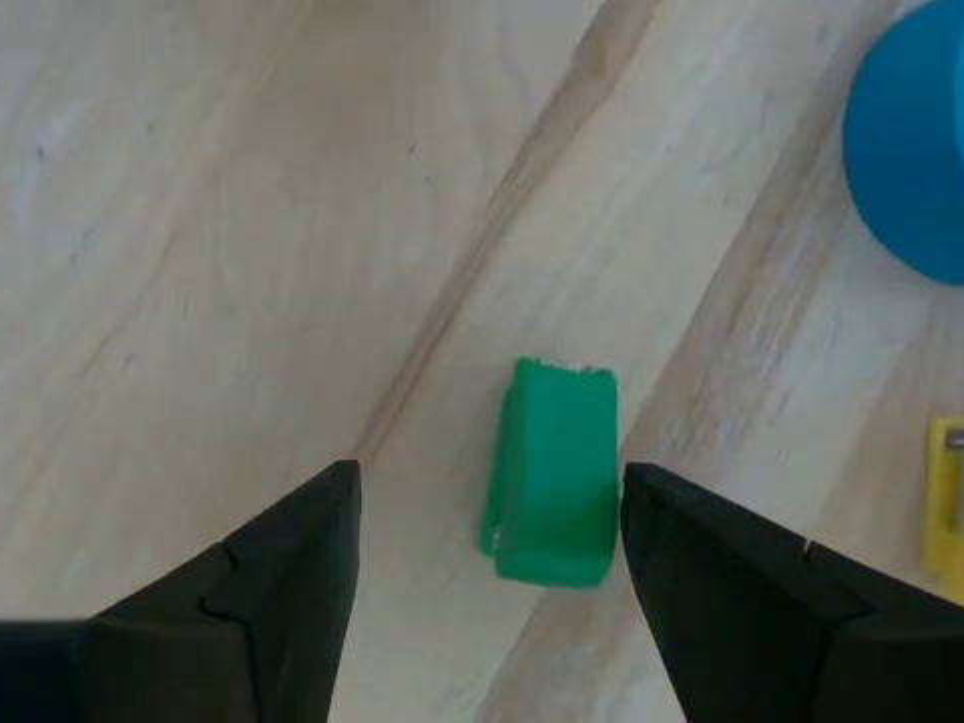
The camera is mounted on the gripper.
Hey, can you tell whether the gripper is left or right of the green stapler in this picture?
left
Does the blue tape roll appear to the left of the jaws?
no
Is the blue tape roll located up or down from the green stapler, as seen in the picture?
up
